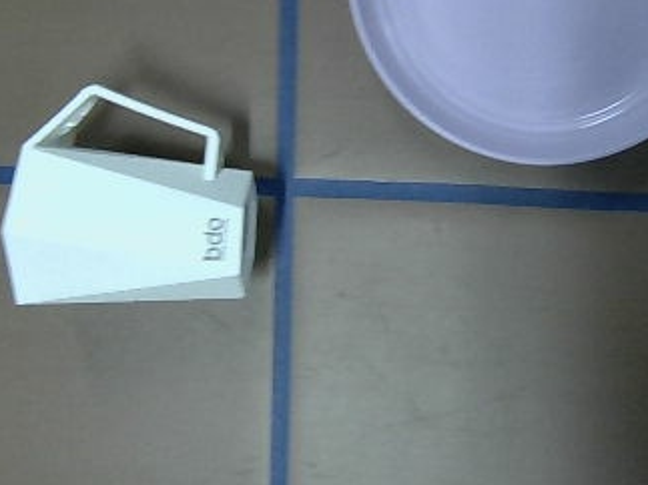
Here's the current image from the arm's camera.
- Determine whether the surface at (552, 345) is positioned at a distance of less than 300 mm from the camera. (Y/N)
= N.
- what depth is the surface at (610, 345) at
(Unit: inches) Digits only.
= 19.1
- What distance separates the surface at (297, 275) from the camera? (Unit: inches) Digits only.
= 20.2
